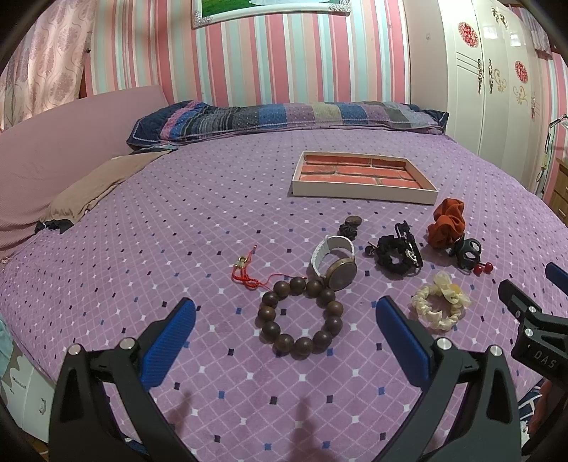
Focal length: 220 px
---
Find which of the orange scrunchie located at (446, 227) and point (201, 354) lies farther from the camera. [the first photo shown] the orange scrunchie located at (446, 227)
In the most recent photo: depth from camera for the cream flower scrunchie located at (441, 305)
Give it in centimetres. 21 centimetres
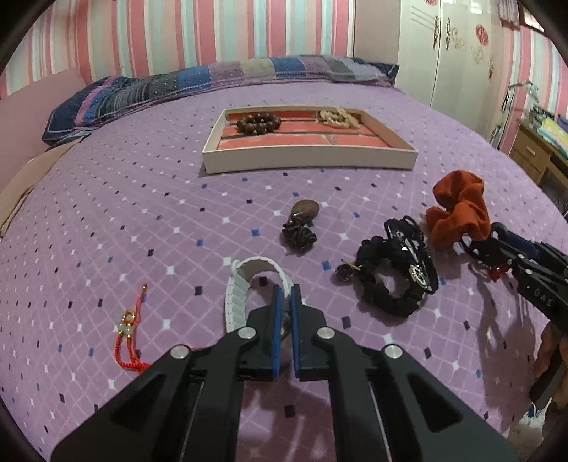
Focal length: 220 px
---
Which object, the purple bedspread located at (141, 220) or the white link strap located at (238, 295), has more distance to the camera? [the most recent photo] the purple bedspread
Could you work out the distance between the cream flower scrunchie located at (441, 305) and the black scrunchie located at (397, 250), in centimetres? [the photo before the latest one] 11 centimetres
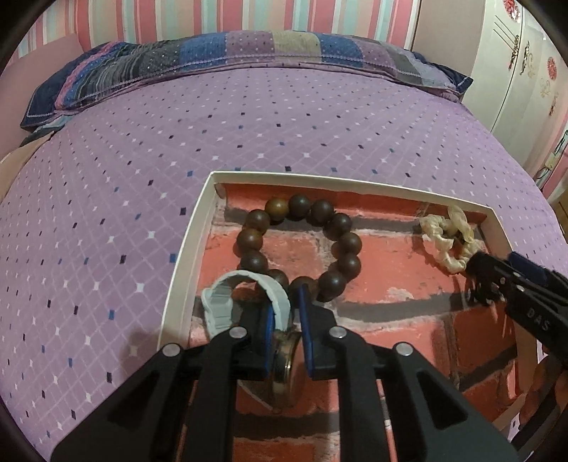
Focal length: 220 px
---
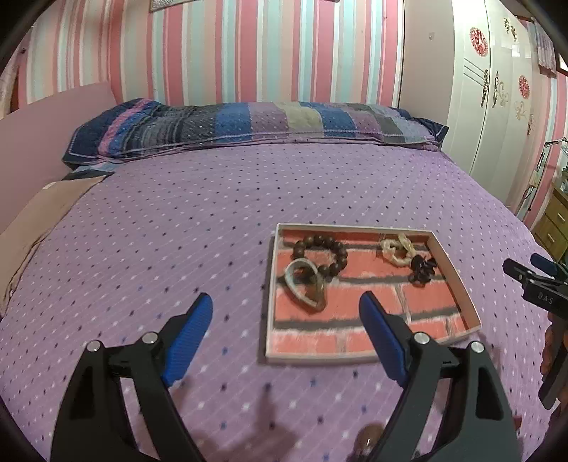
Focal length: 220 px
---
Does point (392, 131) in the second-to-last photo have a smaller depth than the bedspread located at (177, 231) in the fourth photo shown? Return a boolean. true
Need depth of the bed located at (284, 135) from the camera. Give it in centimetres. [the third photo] 28 centimetres
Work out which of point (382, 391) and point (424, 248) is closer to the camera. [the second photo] point (382, 391)
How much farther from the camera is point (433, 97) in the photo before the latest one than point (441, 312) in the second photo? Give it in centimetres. 50 centimetres
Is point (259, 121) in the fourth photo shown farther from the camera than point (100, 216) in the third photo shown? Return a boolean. true
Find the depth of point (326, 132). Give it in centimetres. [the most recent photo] 93 centimetres
